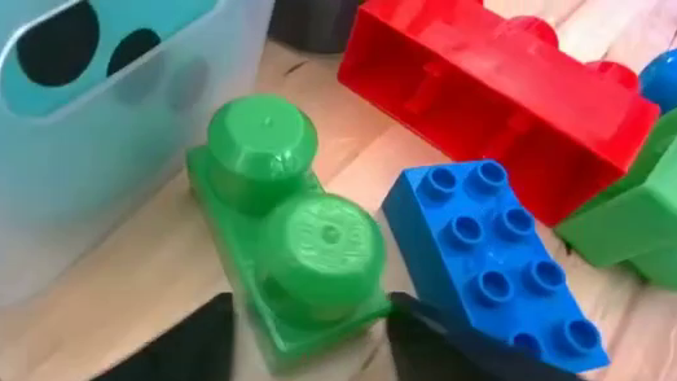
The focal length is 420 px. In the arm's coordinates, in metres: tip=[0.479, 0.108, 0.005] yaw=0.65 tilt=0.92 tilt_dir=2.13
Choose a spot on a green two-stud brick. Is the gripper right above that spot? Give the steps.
Green two-stud brick: pixel (289, 253)
Spot straight below the gripper: (317, 310)
Offset right in the picture ≈ -0.012 m
Offset up in the picture ≈ -0.001 m
Picture right, in the arm's axes = (cos(yaw), sin(yaw)) = (cos(0.65), sin(0.65)) = (0.796, 0.605)
Picture up, in the arm's axes = (-sin(yaw), cos(yaw)) = (-0.605, 0.796)
Move = offset right * picture right + offset up * picture up = -0.012 * (0.796, 0.605) + (-0.001) * (-0.605, 0.796) = (-0.009, -0.008) m
Goal = tip + move = (0.479, 0.108) + (-0.009, -0.008) = (0.470, 0.100) m
Distance to move = sqrt((-0.009)^2 + (-0.008)^2) = 0.012 m
Lined up (within 0.02 m)? 0.012 < 0.02, so yes
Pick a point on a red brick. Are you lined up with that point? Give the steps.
Red brick: pixel (509, 91)
Spot straight below the gripper: (317, 310)
Offset right in the picture ≈ 0.057 m
Offset up in the picture ≈ 0.063 m
Picture right, in the arm's axes = (cos(yaw), sin(yaw)) = (cos(0.65), sin(0.65)) = (0.796, 0.605)
Picture up, in the arm's axes = (-sin(yaw), cos(yaw)) = (-0.605, 0.796)
Move = offset right * picture right + offset up * picture up = 0.057 * (0.796, 0.605) + 0.063 * (-0.605, 0.796) = (0.007, 0.085) m
Goal = tip + move = (0.479, 0.108) + (0.007, 0.085) = (0.486, 0.193) m
Distance to move = sqrt(0.007^2 + 0.085^2) = 0.085 m
Lined up (within 0.02 m)? 0.085 >= 0.02, so no
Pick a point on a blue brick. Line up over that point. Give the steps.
Blue brick: pixel (496, 265)
Spot straight below the gripper: (317, 310)
Offset right in the picture ≈ 0.046 m
Offset up in the picture ≈ 0.011 m
Picture right, in the arm's axes = (cos(yaw), sin(yaw)) = (cos(0.65), sin(0.65)) = (0.796, 0.605)
Picture up, in the arm's axes = (-sin(yaw), cos(yaw)) = (-0.605, 0.796)
Move = offset right * picture right + offset up * picture up = 0.046 * (0.796, 0.605) + 0.011 * (-0.605, 0.796) = (0.030, 0.037) m
Goal = tip + move = (0.479, 0.108) + (0.030, 0.037) = (0.509, 0.145) m
Distance to move = sqrt(0.030^2 + 0.037^2) = 0.048 m
Lined up to begin with (within 0.02 m)? 0.048 >= 0.02, so no
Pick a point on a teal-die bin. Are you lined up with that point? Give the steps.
Teal-die bin: pixel (57, 118)
Spot straight below the gripper: (317, 310)
Offset right in the picture ≈ -0.058 m
Offset up in the picture ≈ 0.021 m
Picture right, in the arm's axes = (cos(yaw), sin(yaw)) = (cos(0.65), sin(0.65)) = (0.796, 0.605)
Picture up, in the arm's axes = (-sin(yaw), cos(yaw)) = (-0.605, 0.796)
Move = offset right * picture right + offset up * picture up = -0.058 * (0.796, 0.605) + 0.021 * (-0.605, 0.796) = (-0.059, -0.018) m
Goal = tip + move = (0.479, 0.108) + (-0.059, -0.018) = (0.420, 0.090) m
Distance to move = sqrt((-0.059)^2 + (-0.018)^2) = 0.062 m
Lined up (within 0.02 m)? 0.062 >= 0.02, so no
